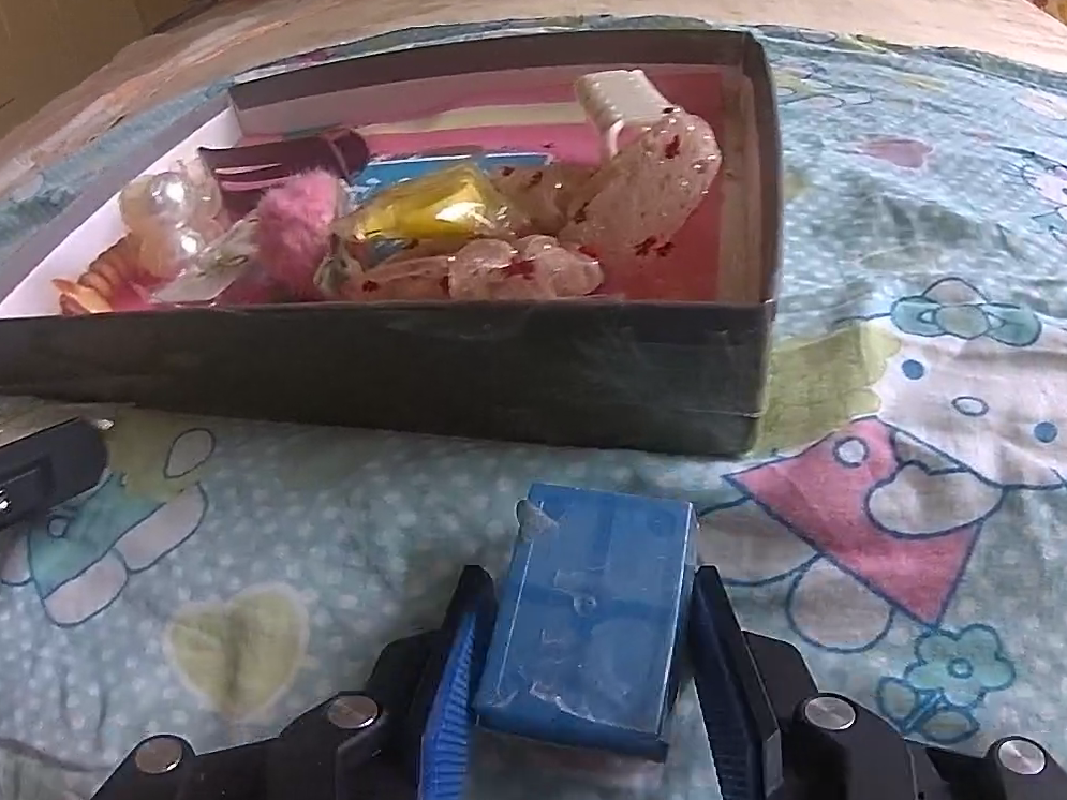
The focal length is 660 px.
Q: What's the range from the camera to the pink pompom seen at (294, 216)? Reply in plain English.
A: The camera depth at the pink pompom seen at (294, 216) is 0.176 m.
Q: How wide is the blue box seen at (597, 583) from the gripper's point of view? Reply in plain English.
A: To grasp the blue box seen at (597, 583), the gripper must open about 0.029 m.
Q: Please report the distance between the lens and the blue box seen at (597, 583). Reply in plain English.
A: The z-distance from the camera to the blue box seen at (597, 583) is 0.106 m.
